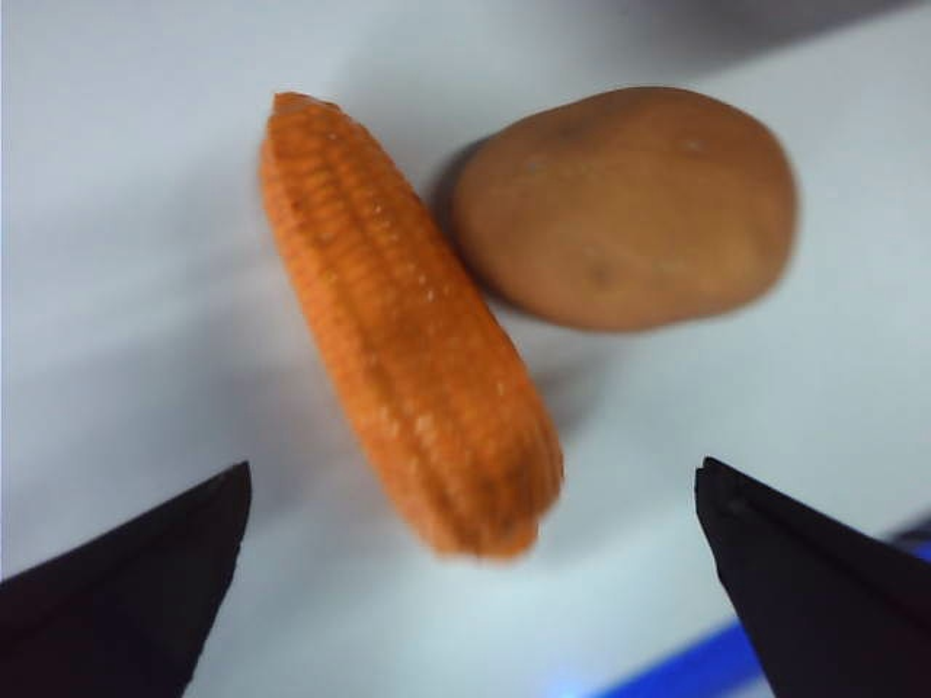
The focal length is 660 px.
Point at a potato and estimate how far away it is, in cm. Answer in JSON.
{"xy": [624, 204], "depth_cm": 15.5}
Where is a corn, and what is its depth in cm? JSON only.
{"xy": [406, 320], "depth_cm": 15.4}
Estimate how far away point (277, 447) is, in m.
0.20
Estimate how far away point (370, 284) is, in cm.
15.5
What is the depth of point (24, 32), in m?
0.21
